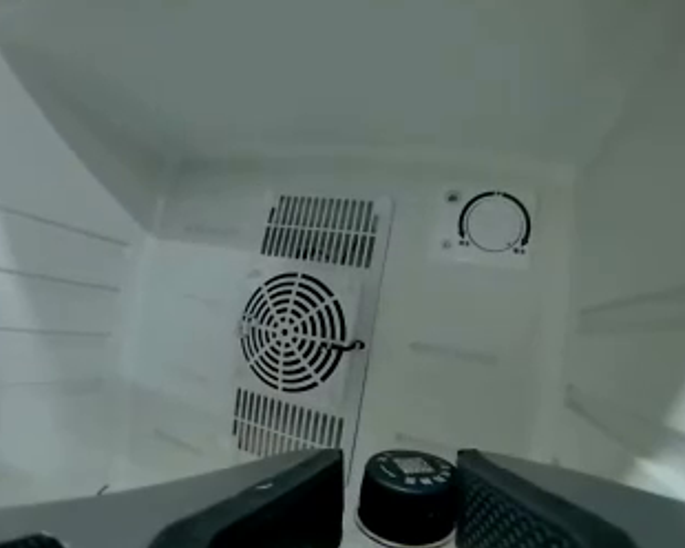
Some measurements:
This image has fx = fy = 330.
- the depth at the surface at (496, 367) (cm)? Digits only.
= 18.7
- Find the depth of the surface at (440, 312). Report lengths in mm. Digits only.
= 205
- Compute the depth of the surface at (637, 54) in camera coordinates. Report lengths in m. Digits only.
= 0.078
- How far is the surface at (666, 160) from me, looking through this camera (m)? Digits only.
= 0.075
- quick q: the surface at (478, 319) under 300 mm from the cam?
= yes
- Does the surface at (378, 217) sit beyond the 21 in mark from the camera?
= no
